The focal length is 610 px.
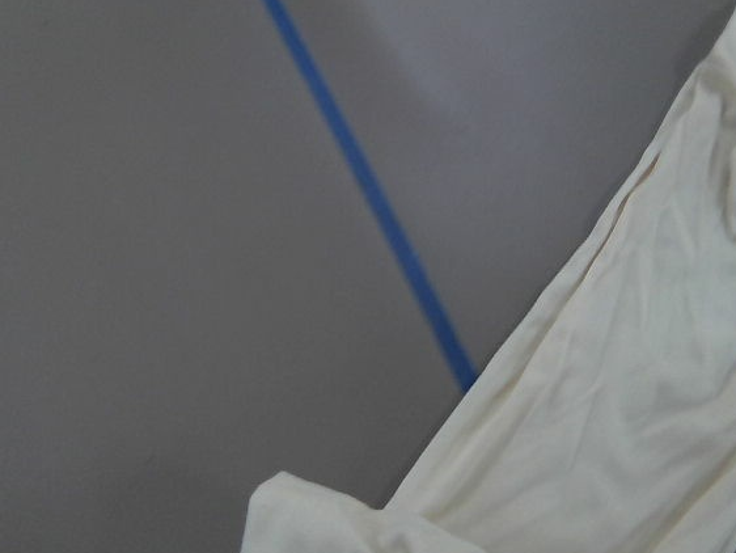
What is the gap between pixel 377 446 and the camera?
10.66 inches

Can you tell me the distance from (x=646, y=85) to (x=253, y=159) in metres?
0.228

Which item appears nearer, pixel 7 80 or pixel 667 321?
pixel 667 321

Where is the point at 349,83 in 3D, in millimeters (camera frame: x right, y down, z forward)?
(-11, -113, 359)

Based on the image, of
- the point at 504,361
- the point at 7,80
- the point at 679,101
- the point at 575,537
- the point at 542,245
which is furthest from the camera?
the point at 7,80

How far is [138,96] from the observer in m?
0.361

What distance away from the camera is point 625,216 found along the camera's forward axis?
0.313m

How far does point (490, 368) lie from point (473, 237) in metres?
0.070

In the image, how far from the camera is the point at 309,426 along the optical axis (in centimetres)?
27.6

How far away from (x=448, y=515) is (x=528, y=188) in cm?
17.2

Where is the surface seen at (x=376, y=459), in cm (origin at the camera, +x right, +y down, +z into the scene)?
(0.4, 8.1, 26.8)

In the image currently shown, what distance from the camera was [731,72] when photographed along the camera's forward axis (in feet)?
1.146

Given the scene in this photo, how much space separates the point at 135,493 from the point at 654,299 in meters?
0.256

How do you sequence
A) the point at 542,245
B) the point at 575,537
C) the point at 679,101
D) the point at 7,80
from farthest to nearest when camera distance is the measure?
the point at 7,80
the point at 679,101
the point at 542,245
the point at 575,537

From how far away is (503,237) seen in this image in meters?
0.312

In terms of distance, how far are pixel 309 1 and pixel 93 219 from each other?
0.621 ft

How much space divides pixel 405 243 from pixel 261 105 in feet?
0.399

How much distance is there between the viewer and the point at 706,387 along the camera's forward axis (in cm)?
27.4

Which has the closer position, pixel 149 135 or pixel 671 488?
pixel 671 488

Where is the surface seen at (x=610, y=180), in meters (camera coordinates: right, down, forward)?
(0.130, -0.051, 0.324)

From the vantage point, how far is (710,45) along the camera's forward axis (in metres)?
0.363

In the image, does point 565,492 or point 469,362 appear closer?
point 565,492

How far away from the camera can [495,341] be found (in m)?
0.289
